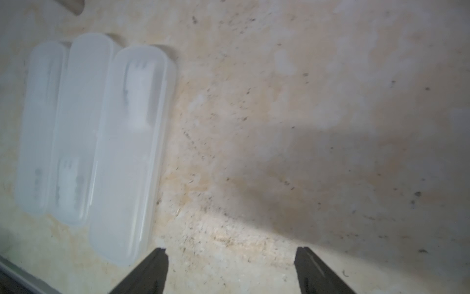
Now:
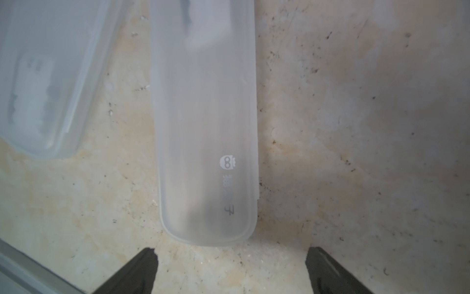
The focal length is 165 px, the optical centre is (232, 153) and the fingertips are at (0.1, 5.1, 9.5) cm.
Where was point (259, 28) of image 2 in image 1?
[200, 99]
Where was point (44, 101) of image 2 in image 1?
[75, 187]
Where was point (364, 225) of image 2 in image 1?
[315, 233]
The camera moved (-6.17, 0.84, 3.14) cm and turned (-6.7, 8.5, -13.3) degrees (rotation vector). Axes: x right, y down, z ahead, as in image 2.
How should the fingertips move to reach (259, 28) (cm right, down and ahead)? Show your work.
Match in image 1: (200, 99)
Lens distortion: small
Corrected for the turn = (200, 99) rotated by (6.7, -8.5, 13.3) degrees = (189, 65)
Parallax in x = 189 - 259 = -70 px
Pixels from centre = 189 - 232 = -43 px
Depth = (focal length * move right - pixels from centre * move ahead) / parallax = (165 * (-6.17) - (-43) * 3.14) / (-70) = (-1018.05 - (-135.02)) / (-70) = -883.03 / (-70) = 12.6 cm
Right of the camera: about 2.0 cm
Down from the camera: about -9.0 cm
Offset = (right, down, depth) - fingertips = (2.0, -9.0, 12.6) - (0.1, 5.1, 9.5) = (1.9, -14.1, 3.1) cm
Between the fingers? no
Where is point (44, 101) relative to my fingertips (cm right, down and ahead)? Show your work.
Match in image 1: (75, 187)
Lens distortion: small
Corrected for the turn = (75, 187) rotated by (6.7, -8.5, 13.3) degrees = (19, 125)
Parallax in x = 19 - 44 = -25 px
Pixels from centre = 19 - 232 = -213 px
Depth = (focal length * move right - pixels from centre * move ahead) / parallax = (165 * (-6.17) - (-213) * 3.14) / (-25) = (-1018.05 - (-668.82)) / (-25) = -349.23 / (-25) = 14.0 cm
Right of the camera: about -16.0 cm
Down from the camera: about -4.2 cm
Offset = (right, down, depth) - fingertips = (-16.0, -4.2, 14.0) - (0.1, 5.1, 9.5) = (-16.1, -9.3, 4.5) cm
Between the fingers? no
